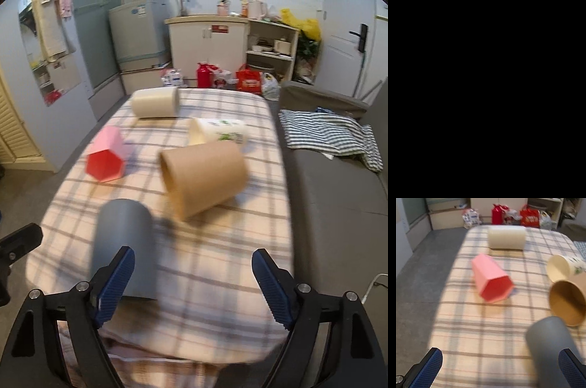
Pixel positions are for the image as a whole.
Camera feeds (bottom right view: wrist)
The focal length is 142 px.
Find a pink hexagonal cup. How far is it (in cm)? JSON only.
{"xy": [491, 280], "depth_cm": 23.3}
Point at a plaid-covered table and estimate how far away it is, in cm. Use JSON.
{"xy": [482, 335], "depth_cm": 23.9}
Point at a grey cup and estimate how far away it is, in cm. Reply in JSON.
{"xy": [551, 354], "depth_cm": 16.4}
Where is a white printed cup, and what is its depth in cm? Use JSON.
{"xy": [565, 266], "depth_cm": 27.2}
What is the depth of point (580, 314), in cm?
25.3
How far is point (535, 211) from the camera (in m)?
1.39
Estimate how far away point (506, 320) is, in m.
0.26
